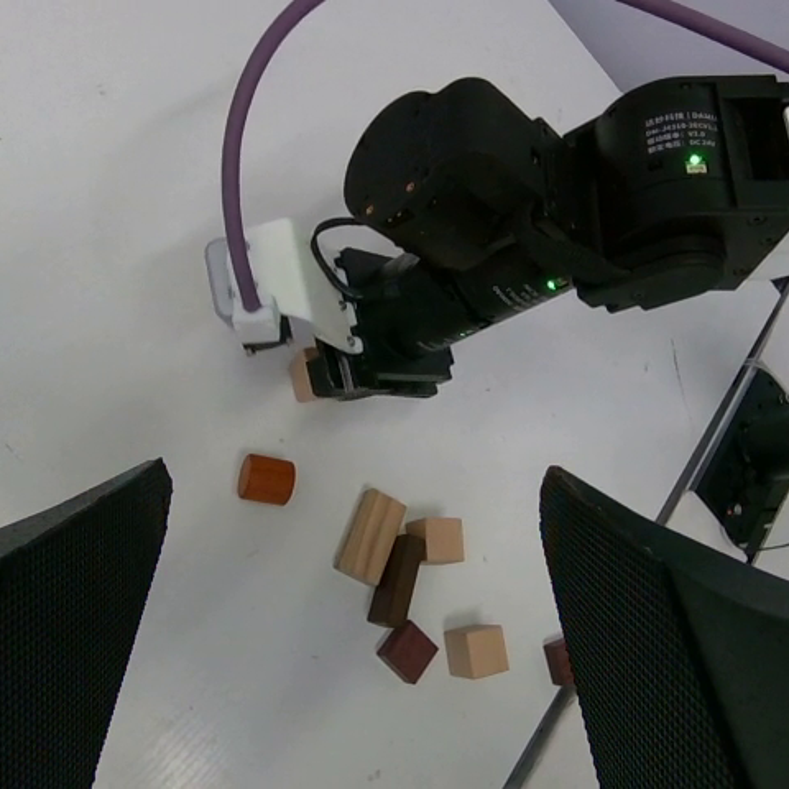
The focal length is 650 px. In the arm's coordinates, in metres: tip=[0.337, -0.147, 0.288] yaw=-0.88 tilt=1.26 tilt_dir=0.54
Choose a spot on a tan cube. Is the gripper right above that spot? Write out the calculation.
Tan cube: pixel (474, 650)
Where the gripper would land: (177, 569)
Gap right in the image ≈ 0.195 m
Gap up in the image ≈ -0.045 m
Image right, in the arm's axes = (cos(yaw), sin(yaw)) = (cos(-0.88), sin(-0.88)) = (0.637, -0.771)
Image up, in the arm's axes = (-sin(yaw), cos(yaw)) = (0.771, 0.637)
Move = gap right * image right + gap up * image up = 0.195 * (0.637, -0.771) + (-0.045) * (0.771, 0.637) = (0.090, -0.179) m
New position = tip + move = (0.337, -0.147) + (0.090, -0.179) = (0.427, -0.326) m
Distance to move = sqrt(0.090^2 + (-0.179)^2) = 0.200 m
Lined up (within 0.02 m)? 0.200 >= 0.02, so no
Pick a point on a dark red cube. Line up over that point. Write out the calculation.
Dark red cube: pixel (408, 650)
Where the gripper would land: (177, 569)
Gap right in the image ≈ 0.153 m
Gap up in the image ≈ -0.046 m
Image right, in the arm's axes = (cos(yaw), sin(yaw)) = (cos(-0.88), sin(-0.88)) = (0.637, -0.771)
Image up, in the arm's axes = (-sin(yaw), cos(yaw)) = (0.771, 0.637)
Move = gap right * image right + gap up * image up = 0.153 * (0.637, -0.771) + (-0.046) * (0.771, 0.637) = (0.062, -0.147) m
New position = tip + move = (0.337, -0.147) + (0.062, -0.147) = (0.399, -0.294) m
Distance to move = sqrt(0.062^2 + (-0.147)^2) = 0.160 m
Lined up before moving (within 0.02 m)? 0.160 >= 0.02, so no
